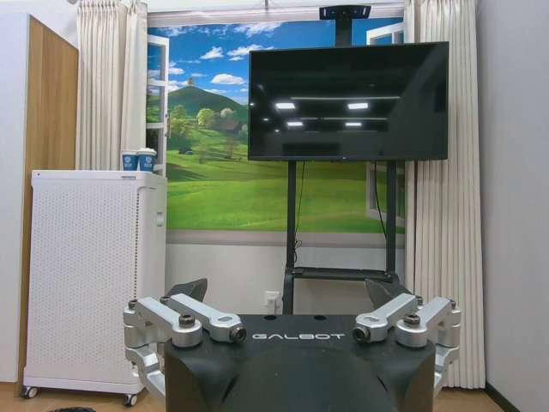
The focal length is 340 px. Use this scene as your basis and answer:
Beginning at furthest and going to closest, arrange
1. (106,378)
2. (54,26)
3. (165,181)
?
1. (54,26)
2. (165,181)
3. (106,378)

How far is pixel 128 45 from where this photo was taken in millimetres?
1899

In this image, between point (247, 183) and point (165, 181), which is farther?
point (247, 183)

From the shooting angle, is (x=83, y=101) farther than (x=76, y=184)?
Yes

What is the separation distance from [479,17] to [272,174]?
53.68 inches

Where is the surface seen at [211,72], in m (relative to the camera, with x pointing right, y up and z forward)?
(-0.346, 0.802, 1.971)

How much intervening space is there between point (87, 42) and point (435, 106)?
190.6 centimetres

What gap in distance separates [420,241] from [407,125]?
58.1 centimetres

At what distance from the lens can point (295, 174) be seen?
1.792m

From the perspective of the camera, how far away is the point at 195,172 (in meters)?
1.970

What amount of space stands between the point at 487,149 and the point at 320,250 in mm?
985

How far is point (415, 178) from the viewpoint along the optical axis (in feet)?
5.681

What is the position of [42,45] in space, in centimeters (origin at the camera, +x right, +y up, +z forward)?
(-111.9, 80.5, 163.8)

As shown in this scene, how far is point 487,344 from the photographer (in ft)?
5.401

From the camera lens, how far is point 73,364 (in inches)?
59.95

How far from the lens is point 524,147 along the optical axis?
55.27 inches

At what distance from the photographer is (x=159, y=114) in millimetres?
1998

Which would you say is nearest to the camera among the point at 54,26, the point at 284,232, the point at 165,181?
the point at 165,181

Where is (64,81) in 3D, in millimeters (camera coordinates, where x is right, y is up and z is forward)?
(-1105, 687, 1792)

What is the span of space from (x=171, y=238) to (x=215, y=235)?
0.885ft

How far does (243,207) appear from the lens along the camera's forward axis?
6.359 feet

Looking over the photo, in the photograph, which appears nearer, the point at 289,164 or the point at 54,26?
the point at 289,164

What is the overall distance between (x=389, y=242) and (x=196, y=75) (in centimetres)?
143.9
